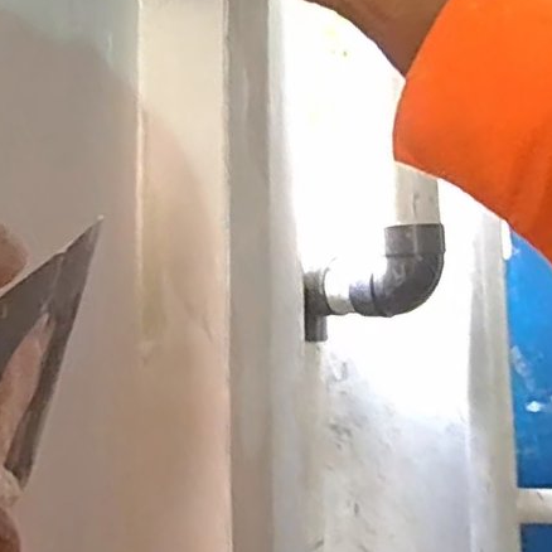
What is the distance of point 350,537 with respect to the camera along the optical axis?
1.698 m

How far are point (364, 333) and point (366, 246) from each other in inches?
11.34

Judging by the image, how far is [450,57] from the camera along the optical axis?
0.302m

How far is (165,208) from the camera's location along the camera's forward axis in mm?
463

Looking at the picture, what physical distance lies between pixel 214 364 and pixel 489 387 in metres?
1.152

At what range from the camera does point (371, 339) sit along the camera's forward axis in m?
1.658

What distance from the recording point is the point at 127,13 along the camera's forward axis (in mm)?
453

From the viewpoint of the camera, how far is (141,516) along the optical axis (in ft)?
1.486

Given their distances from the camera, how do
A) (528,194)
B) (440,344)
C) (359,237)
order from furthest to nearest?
1. (440,344)
2. (359,237)
3. (528,194)

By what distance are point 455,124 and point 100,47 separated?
7.79 inches

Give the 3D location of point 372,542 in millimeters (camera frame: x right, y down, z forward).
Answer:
(199, 548, 1696)

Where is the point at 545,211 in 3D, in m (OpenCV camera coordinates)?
(0.105, -0.026, 0.306)

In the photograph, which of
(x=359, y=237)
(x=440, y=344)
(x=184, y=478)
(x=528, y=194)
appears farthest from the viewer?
(x=440, y=344)

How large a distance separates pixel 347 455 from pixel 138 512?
1.282 m

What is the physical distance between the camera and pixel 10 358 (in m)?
0.189

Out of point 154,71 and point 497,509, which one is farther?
point 497,509

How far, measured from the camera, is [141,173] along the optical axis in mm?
466

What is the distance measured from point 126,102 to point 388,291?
1040mm

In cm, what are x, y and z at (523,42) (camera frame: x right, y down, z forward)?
(9.5, -9.0, 29.3)

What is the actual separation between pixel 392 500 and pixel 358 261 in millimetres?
557

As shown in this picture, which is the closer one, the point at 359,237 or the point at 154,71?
the point at 154,71

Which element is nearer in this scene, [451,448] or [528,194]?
[528,194]

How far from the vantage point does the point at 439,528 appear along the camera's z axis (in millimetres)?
1667
